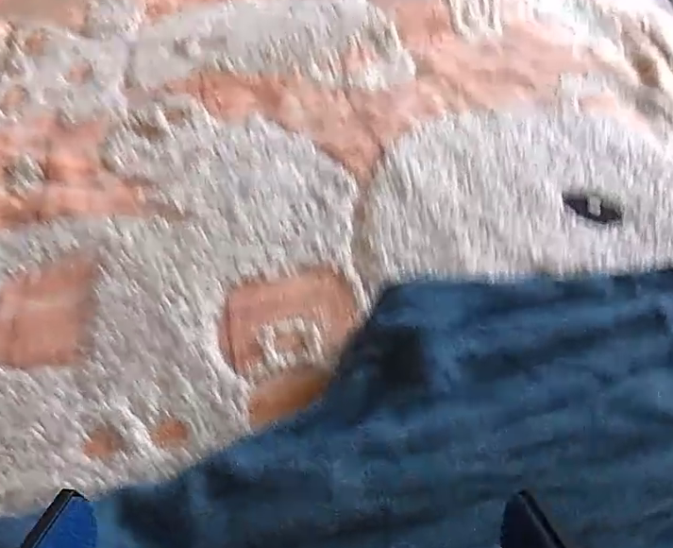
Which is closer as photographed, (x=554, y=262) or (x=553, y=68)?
(x=554, y=262)

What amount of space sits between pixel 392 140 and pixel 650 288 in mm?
141

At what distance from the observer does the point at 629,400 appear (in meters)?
0.163

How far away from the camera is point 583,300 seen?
0.191 metres

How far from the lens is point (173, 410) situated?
170 millimetres

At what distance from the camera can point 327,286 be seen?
209 millimetres

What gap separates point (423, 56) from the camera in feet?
1.183

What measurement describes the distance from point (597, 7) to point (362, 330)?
50.2 centimetres

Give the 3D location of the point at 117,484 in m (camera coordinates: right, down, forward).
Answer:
(-0.063, 0.060, 0.151)

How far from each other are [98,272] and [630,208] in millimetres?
241

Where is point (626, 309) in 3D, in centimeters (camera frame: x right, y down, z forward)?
(10.3, 1.0, 18.8)

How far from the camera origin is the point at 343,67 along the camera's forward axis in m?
0.341

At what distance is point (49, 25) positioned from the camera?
38.9 centimetres

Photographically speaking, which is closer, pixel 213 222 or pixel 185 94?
pixel 213 222

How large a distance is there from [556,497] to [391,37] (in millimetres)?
323

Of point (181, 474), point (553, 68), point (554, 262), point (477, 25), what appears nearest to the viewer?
point (181, 474)

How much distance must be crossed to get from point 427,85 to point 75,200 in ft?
0.677

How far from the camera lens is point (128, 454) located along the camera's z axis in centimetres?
15.9

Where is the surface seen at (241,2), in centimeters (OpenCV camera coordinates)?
(-7.4, -22.8, 44.4)

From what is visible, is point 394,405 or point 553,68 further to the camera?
point 553,68

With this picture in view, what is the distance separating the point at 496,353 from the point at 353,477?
61 millimetres

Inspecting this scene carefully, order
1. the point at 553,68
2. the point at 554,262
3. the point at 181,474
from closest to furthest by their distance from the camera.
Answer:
the point at 181,474 → the point at 554,262 → the point at 553,68

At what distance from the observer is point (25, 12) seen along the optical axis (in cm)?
52.5
